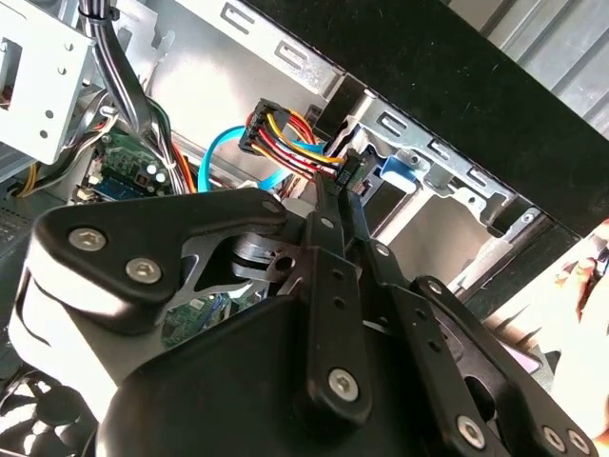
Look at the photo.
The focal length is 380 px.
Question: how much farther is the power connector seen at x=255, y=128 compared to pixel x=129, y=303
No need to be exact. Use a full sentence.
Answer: The extra depth of the power connector seen at x=255, y=128 over pixel x=129, y=303 is 9 centimeters.

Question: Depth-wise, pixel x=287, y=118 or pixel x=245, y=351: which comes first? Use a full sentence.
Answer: Weighing pixel x=287, y=118 against pixel x=245, y=351 for camera distance, the nearer is pixel x=245, y=351.

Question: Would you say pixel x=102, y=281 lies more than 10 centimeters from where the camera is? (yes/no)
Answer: no

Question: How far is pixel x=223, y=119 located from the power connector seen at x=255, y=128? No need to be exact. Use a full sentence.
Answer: The direct distance between pixel x=223, y=119 and the power connector seen at x=255, y=128 works out to 17 centimeters.

